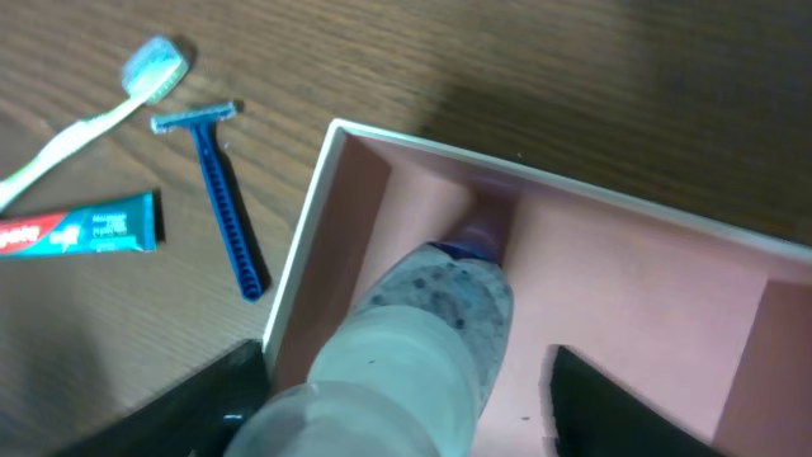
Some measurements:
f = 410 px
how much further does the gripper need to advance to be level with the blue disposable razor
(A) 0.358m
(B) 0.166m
(B)
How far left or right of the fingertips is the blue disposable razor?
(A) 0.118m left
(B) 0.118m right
(A)
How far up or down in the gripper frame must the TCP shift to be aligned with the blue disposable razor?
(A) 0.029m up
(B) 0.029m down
(A)
